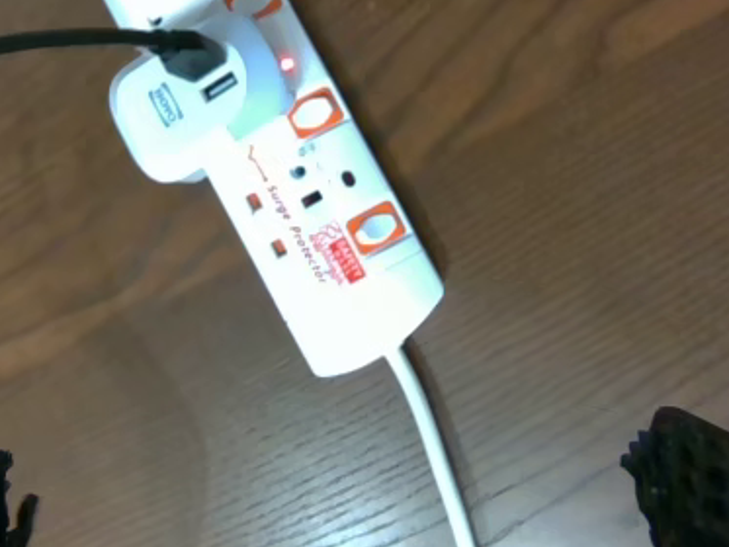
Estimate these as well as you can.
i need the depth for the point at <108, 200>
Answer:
0.297 m
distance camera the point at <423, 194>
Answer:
0.282 m
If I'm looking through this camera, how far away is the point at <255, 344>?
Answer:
0.298 m
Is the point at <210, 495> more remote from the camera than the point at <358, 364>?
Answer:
yep
